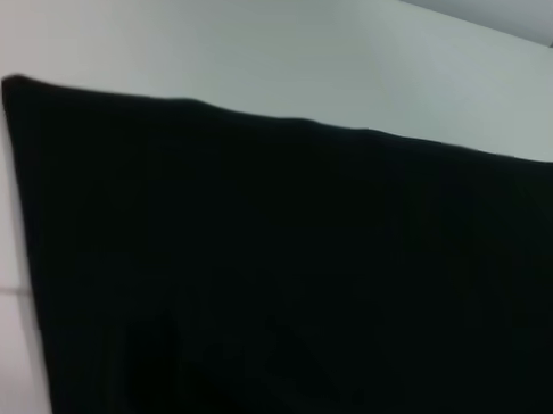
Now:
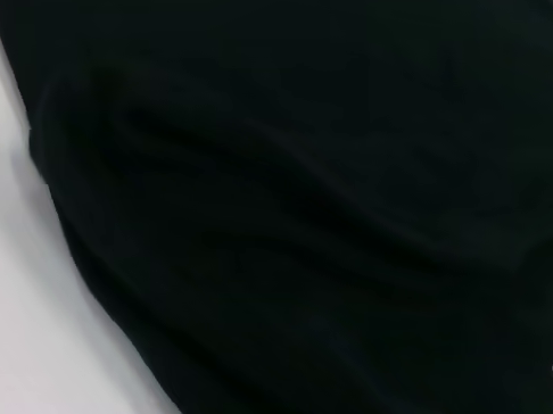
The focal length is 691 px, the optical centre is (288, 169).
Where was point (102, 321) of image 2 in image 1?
out of view
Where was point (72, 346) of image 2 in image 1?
out of view
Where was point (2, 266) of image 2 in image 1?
out of view
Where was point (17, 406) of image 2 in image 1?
out of view
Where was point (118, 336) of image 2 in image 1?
out of view
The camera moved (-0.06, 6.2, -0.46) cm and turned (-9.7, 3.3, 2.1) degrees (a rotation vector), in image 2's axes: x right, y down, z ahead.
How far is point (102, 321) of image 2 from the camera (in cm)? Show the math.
Same point in image 1: out of view, so can't triangulate
Depth by eye: about 21.5 cm
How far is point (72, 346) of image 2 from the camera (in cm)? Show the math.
Same point in image 1: out of view, so can't triangulate
Depth by eye: about 20.6 cm
